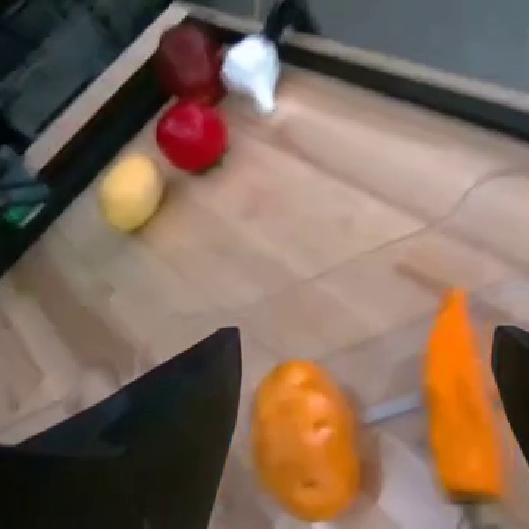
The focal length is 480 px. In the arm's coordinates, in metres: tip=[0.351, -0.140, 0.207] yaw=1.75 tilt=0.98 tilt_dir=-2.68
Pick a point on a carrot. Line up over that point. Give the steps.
Carrot: at (457, 397)
Spot straight below the gripper: (481, 471)
Offset right in the picture ≈ -0.006 m
Offset up in the picture ≈ 0.039 m
Picture right, in the arm's axes = (cos(yaw), sin(yaw)) = (cos(1.75), sin(1.75)) = (-0.178, 0.984)
Picture up, in the arm's axes = (-sin(yaw), cos(yaw)) = (-0.984, -0.178)
Move = offset right * picture right + offset up * picture up = -0.006 * (-0.178, 0.984) + 0.039 * (-0.984, -0.178) = (-0.037, -0.013) m
New position = tip + move = (0.351, -0.140) + (-0.037, -0.013) = (0.314, -0.153) m
Distance to move = sqrt((-0.037)^2 + (-0.013)^2) = 0.039 m
Lined up before the move (within 0.02 m)? 0.039 >= 0.02, so no
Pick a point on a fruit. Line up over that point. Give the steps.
Fruit: at (304, 440)
Spot straight below the gripper: (481, 471)
Offset right in the picture ≈ -0.093 m
Offset up in the picture ≈ 0.019 m
Picture right, in the arm's axes = (cos(yaw), sin(yaw)) = (cos(1.75), sin(1.75)) = (-0.178, 0.984)
Picture up, in the arm's axes = (-sin(yaw), cos(yaw)) = (-0.984, -0.178)
Move = offset right * picture right + offset up * picture up = -0.093 * (-0.178, 0.984) + 0.019 * (-0.984, -0.178) = (-0.002, -0.095) m
New position = tip + move = (0.351, -0.140) + (-0.002, -0.095) = (0.349, -0.235) m
Distance to move = sqrt((-0.002)^2 + (-0.095)^2) = 0.095 m
Lined up before the move (within 0.02 m)? 0.095 >= 0.02, so no
